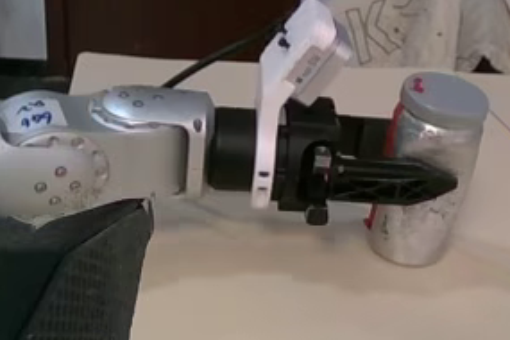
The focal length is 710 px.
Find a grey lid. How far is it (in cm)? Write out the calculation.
Position in the image: (448, 102)
Endpoints: (401, 89), (488, 111)
Size in pixels = √((488 − 401)² + (111 − 89)²) = 90 px
Actual size ≈ 5.0 cm
Distance = focal length × actual size ÷ size in pixels = 710 × 5.0 ÷ 90 = 39.4 cm
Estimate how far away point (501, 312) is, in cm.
40.7
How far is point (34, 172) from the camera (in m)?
0.33
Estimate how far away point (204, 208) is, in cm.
46.2
